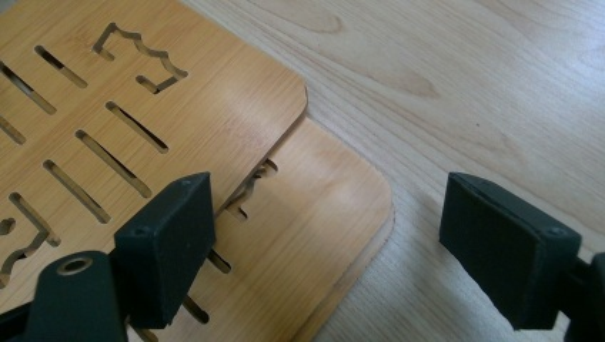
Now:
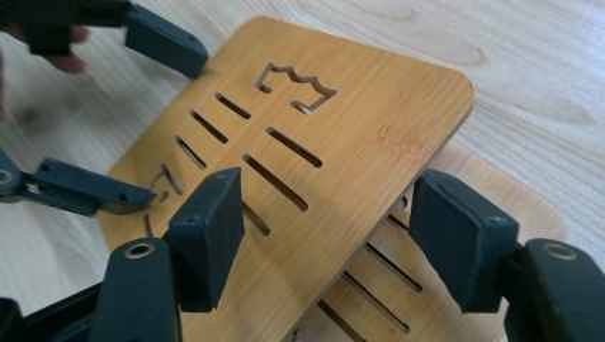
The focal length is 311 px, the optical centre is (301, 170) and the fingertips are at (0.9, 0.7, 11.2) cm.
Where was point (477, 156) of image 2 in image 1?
[322, 125]
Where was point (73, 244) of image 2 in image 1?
out of view
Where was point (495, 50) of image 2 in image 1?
[354, 20]
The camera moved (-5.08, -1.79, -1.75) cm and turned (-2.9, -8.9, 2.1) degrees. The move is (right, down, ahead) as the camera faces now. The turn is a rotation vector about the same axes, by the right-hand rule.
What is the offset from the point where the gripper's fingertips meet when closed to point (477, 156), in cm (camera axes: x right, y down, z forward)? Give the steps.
Same point in image 1: (322, 125)
Lens distortion: small
Without the rotation = (322, 125) rotated by (2.9, 8.9, -2.1) degrees = (370, 106)
Shift in x = 370 - 477 = -107 px
Pixels from centre = 370 - 301 = 69 px
Depth = (focal length * move right - pixels from centre * move ahead) / shift = (311 * (-5.08) - 69 * (-1.75)) / (-107) = (-1579.88 - (-120.75)) / (-107) = -1459.13 / (-107) = 13.6 cm
Right of the camera = (x - centre x) * depth / focal length = (477 - 301) * 13.6 / 311 = 7.7 cm
Down from the camera = (y - centre y) * depth / focal length = (156 - 170) * 13.6 / 311 = -0.6 cm
From the fingertips = (right, down, depth) - fingertips = (7.7, -0.6, 13.6) - (0.9, 0.7, 11.2) = (6.8, -1.3, 2.4) cm
Would closing now pinch that exact spot? no
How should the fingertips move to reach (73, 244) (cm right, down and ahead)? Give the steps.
Same point in image 1: out of view, so can't triangulate
Depth by eye ≈ 16.8 cm
Right of the camera ≈ -12.5 cm
Down from the camera ≈ 4.0 cm
From the fingertips = (right, down, depth) - fingertips = (-12.5, 4.0, 16.8) - (0.9, 0.7, 11.2) = (-13.4, 3.3, 5.6) cm
Would closing now pinch that exact spot? no
